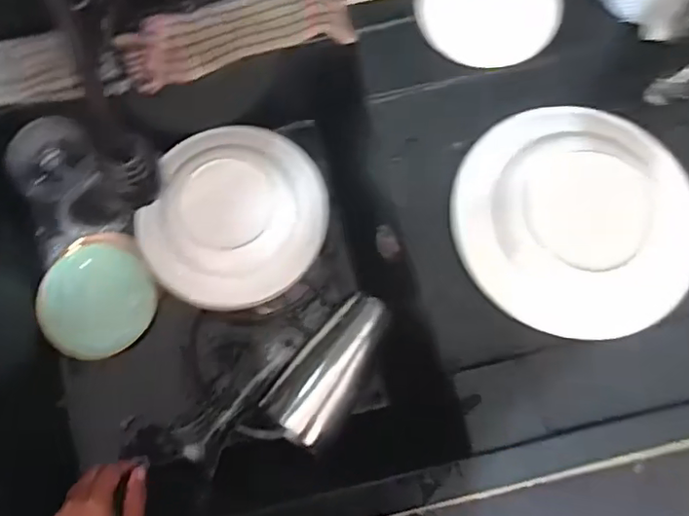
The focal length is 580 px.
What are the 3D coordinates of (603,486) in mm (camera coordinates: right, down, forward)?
(216, 194, 569)

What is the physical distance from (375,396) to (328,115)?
38.2cm

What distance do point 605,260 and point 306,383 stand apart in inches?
12.00

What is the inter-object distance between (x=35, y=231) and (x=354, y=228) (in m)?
0.403

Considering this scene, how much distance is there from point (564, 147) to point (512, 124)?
5.6 cm

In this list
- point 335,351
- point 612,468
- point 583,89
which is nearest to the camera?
point 612,468

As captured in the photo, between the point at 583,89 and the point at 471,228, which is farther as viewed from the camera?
the point at 583,89

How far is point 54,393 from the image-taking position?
66.2cm

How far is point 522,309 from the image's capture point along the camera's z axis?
588 mm

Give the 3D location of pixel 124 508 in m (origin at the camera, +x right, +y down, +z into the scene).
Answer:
(-0.198, 0.225, 0.510)

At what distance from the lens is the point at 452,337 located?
1.988ft

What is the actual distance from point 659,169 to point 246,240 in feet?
1.380

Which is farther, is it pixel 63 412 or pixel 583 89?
pixel 583 89

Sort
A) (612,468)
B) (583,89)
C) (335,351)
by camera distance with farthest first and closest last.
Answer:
1. (583,89)
2. (335,351)
3. (612,468)

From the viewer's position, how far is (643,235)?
59.4 cm

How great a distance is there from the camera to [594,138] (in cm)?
61.5

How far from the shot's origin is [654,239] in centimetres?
59.8

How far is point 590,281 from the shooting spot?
0.586 meters

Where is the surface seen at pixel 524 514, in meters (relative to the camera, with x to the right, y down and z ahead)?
(0.153, 0.225, 0.573)

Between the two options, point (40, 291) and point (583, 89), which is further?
point (583, 89)

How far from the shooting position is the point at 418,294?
2.024 feet

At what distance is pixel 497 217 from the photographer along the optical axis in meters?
0.584

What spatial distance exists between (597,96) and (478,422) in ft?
1.339
